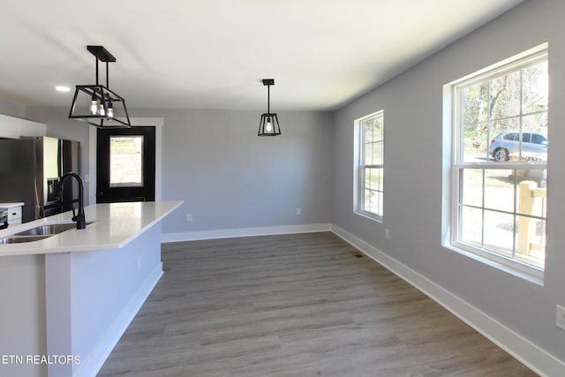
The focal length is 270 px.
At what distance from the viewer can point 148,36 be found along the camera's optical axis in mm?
2178

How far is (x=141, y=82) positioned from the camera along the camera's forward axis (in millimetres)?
3291

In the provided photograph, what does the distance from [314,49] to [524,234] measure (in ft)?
7.10

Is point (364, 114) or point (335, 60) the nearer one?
point (335, 60)

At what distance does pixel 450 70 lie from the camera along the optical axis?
2.39 metres

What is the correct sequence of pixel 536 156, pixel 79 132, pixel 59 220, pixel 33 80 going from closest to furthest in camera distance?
pixel 536 156, pixel 59 220, pixel 33 80, pixel 79 132

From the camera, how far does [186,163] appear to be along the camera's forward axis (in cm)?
476

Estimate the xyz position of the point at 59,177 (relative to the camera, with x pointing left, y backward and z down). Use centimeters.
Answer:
(313, -386, -16)

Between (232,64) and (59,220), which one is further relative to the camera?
(232,64)

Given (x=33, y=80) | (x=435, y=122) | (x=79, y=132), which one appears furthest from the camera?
(x=79, y=132)

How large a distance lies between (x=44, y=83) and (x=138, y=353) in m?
3.31

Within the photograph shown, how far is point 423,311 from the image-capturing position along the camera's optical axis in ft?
7.95

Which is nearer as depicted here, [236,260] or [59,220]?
[59,220]

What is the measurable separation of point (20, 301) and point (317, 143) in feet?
14.8

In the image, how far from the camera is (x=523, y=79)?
1925mm

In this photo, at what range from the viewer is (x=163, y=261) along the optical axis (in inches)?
147

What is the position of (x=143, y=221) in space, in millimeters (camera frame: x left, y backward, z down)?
(1057, -2090, 248)

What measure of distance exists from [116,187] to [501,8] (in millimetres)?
5176

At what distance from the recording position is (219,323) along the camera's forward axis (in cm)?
227

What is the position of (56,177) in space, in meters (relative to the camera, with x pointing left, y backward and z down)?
(3.12, -3.78, -0.16)

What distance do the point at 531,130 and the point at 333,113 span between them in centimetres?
359

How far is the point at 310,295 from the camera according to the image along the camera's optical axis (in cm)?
274

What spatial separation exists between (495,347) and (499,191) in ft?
3.69
